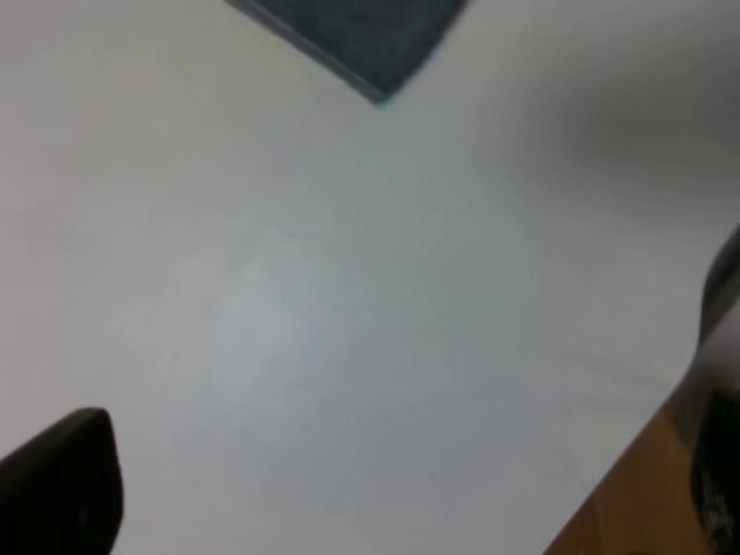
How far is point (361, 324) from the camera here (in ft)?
1.09

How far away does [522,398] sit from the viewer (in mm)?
329

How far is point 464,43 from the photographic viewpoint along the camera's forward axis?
0.32 meters

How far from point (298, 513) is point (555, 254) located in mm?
175

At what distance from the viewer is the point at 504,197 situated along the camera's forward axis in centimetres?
32.1

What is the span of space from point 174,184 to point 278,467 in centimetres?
14.6

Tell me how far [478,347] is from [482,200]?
0.07 m

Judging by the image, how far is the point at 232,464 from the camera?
348mm

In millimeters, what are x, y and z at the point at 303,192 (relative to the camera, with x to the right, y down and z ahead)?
(-31, -38, 332)

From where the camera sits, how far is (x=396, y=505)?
0.34 meters

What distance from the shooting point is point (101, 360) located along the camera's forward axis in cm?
35.1

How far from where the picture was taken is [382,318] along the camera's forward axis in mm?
332

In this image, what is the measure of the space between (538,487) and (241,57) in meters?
0.24

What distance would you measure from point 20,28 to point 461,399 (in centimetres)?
27.3

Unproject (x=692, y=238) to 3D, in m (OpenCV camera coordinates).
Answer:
(0.142, -0.015, 0.311)

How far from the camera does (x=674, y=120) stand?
0.31m

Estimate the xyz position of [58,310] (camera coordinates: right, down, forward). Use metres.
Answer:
(-0.153, 0.019, 0.351)

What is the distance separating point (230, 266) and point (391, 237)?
0.08 meters
